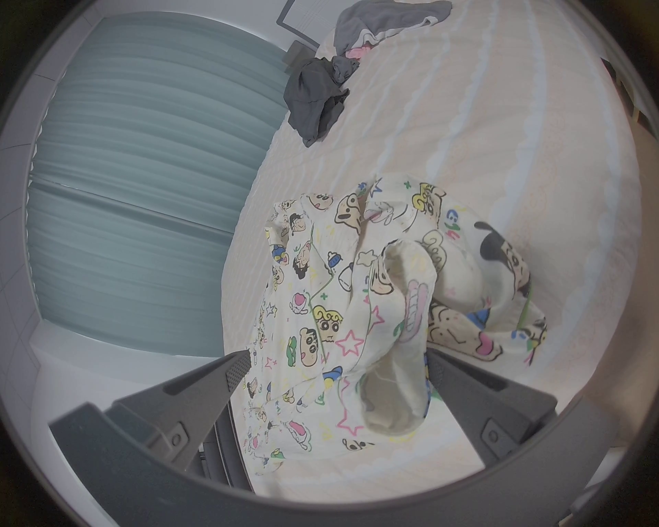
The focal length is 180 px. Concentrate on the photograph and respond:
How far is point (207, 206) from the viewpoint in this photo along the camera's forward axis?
123.7cm

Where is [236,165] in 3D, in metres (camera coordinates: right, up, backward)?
(-0.742, 0.781, -1.211)

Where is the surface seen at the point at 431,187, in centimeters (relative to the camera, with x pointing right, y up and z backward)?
(7.6, 5.6, -11.5)

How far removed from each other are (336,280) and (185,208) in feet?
5.134

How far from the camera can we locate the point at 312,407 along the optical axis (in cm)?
16.9

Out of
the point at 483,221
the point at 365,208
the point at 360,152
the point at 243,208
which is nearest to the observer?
the point at 483,221

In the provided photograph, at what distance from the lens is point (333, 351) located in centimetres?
16.2

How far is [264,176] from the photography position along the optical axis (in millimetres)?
818

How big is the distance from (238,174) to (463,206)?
1.575 meters

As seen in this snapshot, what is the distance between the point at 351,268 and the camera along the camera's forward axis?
7.55 inches

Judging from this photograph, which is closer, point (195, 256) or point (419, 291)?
point (419, 291)

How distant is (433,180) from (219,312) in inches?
84.80

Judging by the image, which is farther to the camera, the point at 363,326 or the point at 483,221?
the point at 363,326

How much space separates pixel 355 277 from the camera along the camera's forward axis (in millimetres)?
186

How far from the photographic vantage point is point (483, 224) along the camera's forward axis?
8.1 centimetres

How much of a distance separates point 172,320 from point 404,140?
2.308 metres

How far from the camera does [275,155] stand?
0.779m

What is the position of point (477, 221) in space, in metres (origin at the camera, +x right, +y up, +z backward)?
(0.085, 0.024, -0.083)

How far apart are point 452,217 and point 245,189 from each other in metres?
1.572

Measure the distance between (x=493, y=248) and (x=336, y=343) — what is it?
148 mm

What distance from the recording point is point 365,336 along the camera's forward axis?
14.1 centimetres

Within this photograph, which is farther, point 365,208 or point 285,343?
point 285,343

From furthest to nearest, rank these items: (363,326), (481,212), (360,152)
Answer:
(360,152), (363,326), (481,212)
